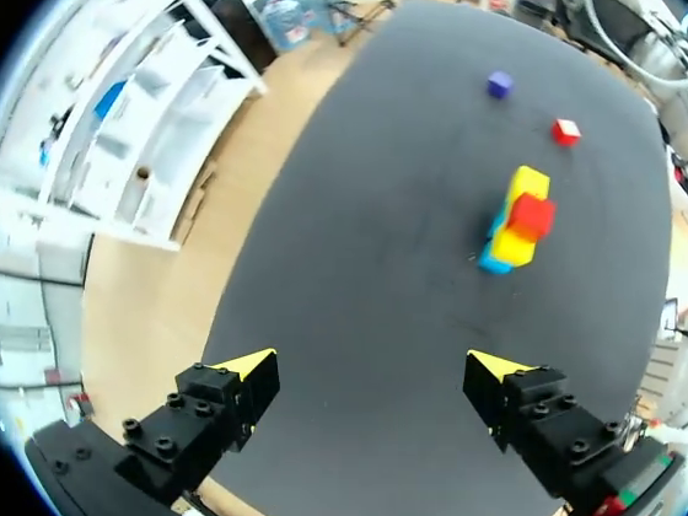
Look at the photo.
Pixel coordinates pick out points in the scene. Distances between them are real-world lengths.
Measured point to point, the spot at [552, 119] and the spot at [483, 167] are 17.7cm apart.
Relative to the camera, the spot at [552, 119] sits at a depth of 26.2cm.
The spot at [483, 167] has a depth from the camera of 28.4cm.
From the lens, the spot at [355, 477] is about 26.3cm away.
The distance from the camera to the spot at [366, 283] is 30.2cm.
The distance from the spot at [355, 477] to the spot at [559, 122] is 58.5cm.
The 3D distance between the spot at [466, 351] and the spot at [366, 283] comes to 14.4cm.
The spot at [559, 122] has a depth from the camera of 23.4cm.
